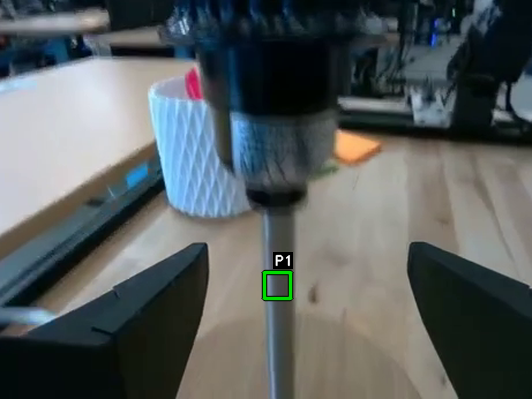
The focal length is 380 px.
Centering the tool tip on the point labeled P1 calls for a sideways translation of 1.1 cm to the left.
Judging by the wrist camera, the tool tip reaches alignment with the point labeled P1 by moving down.
